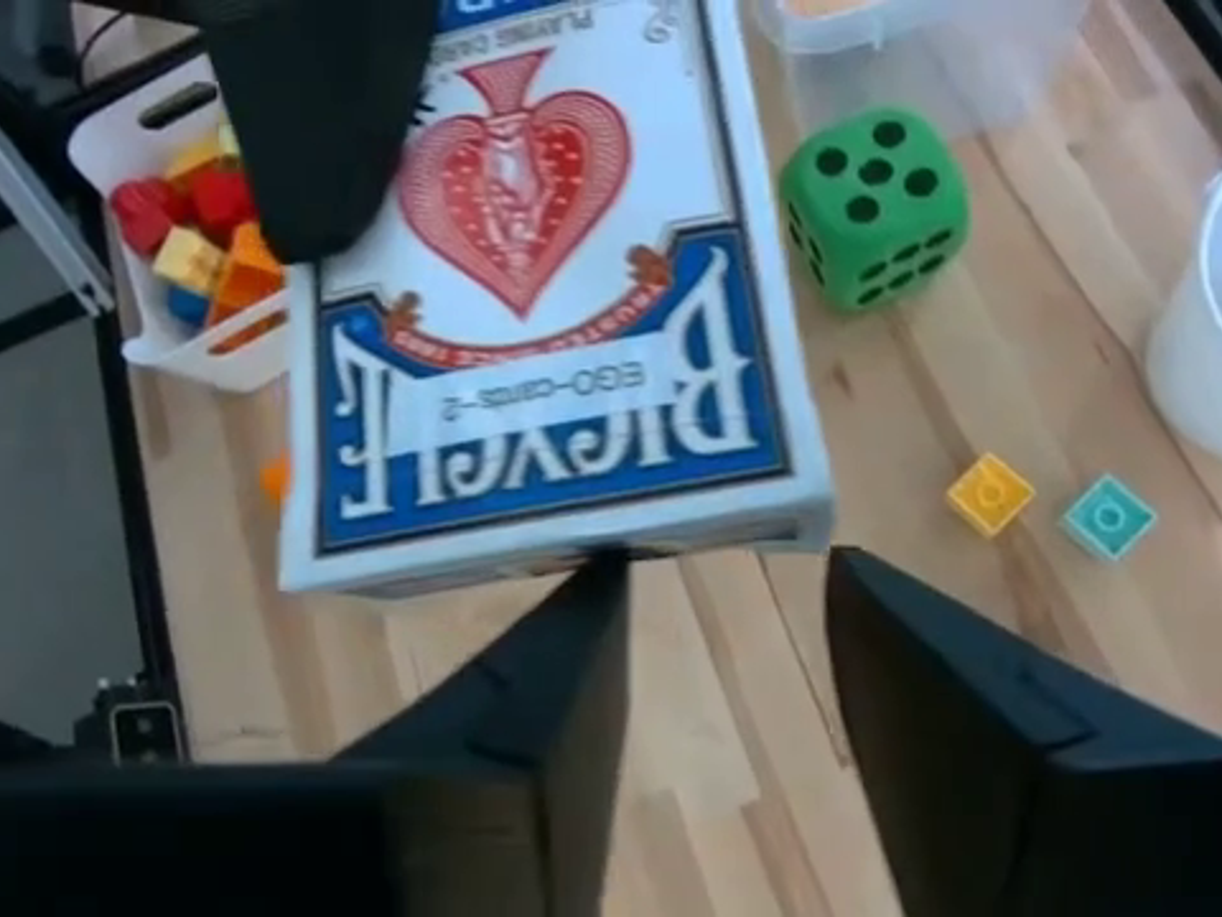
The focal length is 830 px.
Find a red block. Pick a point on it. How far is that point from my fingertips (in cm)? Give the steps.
Where the fingertips would meet: pixel (743, 597), depth ≈ 10.9 cm
Red block: pixel (148, 207), depth ≈ 53.2 cm
Forward = object depth − fingertip depth = 53.2 − 10.9 = 42.3 cm
Right of the fingertips ≈ -34.2 cm
Down from the fingertips ≈ -17.8 cm
Straight-line distance = √(forward² + right² + down²) = √(42.3² + (-34.2)² + (-17.8)²) = 57.2 cm
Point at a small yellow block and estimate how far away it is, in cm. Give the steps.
Location: (986, 495)
Opposite edges: (966, 471), (1011, 516)
Span in pixels = √((1011 − 966)² + (516 − 471)²) = 64 px
Real span ≈ 3.2 cm
Distance from the camera = focal length × real span ÷ span in pixels = 830 × 3.2 ÷ 64 = 41.5 cm
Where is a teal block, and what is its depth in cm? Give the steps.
Location: (1111, 518)
Opposite edges: (1082, 497), (1134, 542)
Span in pixels = √((1134 − 1082)² + (542 − 497)²) = 69 px
Real span ≈ 3.4 cm
Distance from the camera = focal length × real span ÷ span in pixels = 830 × 3.4 ÷ 69 = 40.9 cm
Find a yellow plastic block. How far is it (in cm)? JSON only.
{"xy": [189, 263], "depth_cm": 51.6}
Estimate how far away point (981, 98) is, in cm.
48.0
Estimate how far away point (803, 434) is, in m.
0.09
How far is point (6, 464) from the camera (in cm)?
160.9
